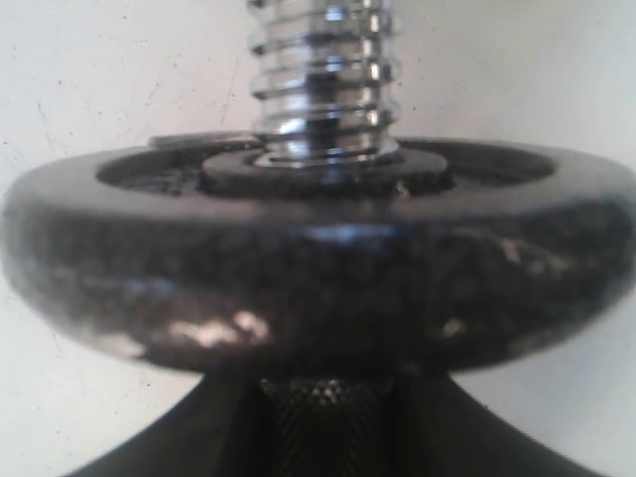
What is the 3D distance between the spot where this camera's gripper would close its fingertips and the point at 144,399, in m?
0.067

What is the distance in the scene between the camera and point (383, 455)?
0.082 m

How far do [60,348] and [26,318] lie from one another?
13 mm

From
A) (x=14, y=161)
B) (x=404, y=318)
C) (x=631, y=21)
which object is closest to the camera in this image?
(x=404, y=318)

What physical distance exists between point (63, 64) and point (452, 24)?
0.118 m

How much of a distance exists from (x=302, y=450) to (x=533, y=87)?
5.44 inches

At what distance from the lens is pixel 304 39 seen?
0.276ft

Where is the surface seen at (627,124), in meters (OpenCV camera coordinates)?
(0.106, -0.031, 0.168)

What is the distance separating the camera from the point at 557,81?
0.165 m

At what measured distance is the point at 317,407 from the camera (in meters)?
0.078

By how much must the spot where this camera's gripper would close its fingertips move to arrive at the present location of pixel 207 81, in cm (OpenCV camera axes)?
(-3.3, -7.0, 2.1)

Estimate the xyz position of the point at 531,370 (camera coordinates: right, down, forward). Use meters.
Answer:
(0.074, 0.053, 0.171)

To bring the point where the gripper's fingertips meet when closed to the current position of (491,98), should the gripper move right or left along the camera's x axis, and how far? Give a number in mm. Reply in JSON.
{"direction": "right", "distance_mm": 56}

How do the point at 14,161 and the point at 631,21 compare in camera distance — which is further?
the point at 631,21

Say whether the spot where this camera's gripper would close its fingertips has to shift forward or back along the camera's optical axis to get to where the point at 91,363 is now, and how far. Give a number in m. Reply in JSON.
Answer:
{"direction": "forward", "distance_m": 0.030}

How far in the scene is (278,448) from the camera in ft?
0.268

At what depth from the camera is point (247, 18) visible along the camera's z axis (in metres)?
0.142

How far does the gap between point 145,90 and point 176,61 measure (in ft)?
0.040

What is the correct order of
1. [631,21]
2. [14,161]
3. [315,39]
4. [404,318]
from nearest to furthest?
[404,318] < [315,39] < [14,161] < [631,21]

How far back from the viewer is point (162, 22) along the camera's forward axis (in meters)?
0.139

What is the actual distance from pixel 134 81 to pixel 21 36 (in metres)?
0.032

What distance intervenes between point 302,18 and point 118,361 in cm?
11.6

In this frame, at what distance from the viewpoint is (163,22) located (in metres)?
0.139

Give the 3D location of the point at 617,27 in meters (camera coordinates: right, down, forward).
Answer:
(0.102, -0.064, 0.168)

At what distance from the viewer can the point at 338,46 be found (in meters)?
0.084

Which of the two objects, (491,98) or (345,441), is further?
(491,98)

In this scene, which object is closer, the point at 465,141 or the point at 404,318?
the point at 404,318
